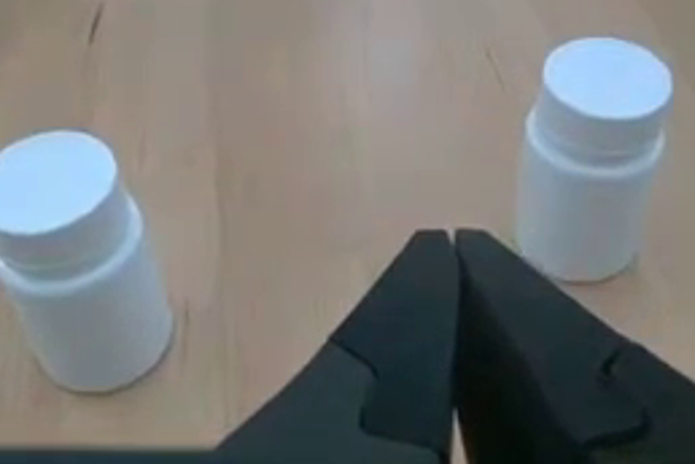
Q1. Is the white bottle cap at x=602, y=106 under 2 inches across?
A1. Yep

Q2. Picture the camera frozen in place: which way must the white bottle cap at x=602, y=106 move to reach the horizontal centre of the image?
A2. Left

